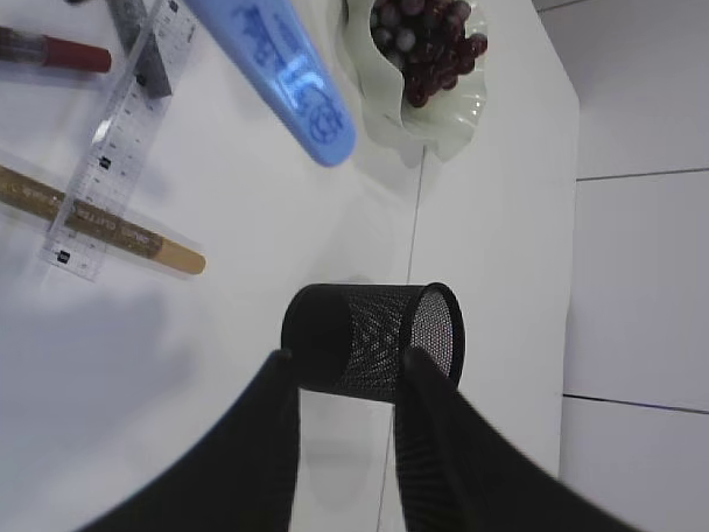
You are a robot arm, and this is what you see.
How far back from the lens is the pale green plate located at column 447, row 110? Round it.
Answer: 57 centimeters
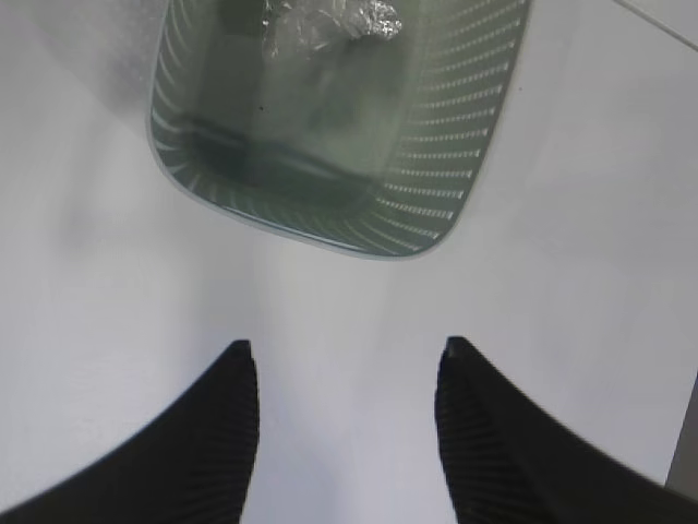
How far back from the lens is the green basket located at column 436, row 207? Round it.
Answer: 27 centimeters
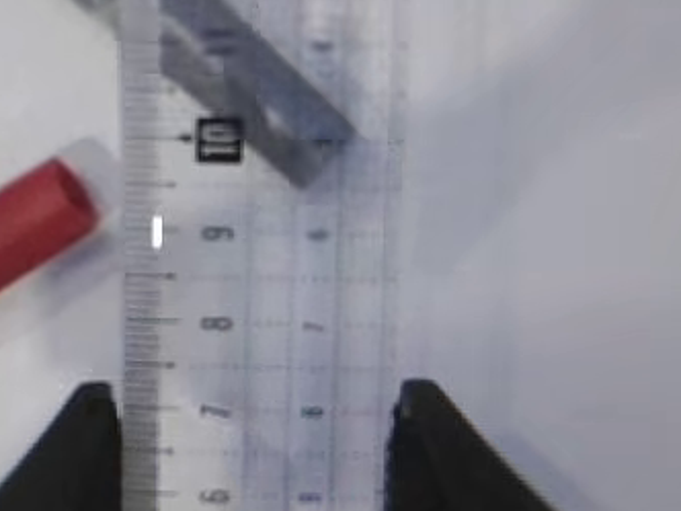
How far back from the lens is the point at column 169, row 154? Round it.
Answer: 10 centimeters
